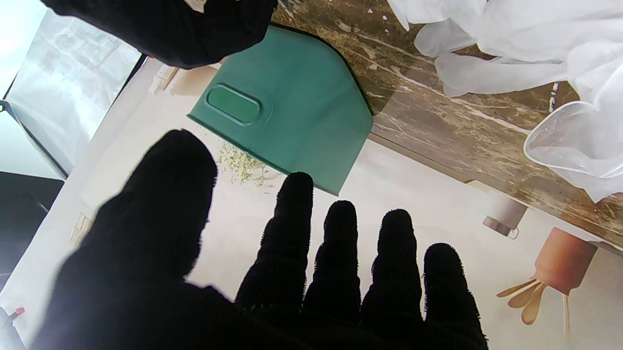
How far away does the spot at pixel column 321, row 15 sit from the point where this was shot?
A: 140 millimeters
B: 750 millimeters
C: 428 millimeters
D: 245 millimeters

D

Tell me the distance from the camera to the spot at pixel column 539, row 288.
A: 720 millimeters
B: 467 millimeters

B

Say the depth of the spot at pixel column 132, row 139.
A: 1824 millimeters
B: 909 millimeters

B

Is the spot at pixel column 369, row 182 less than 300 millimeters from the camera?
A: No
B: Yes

A

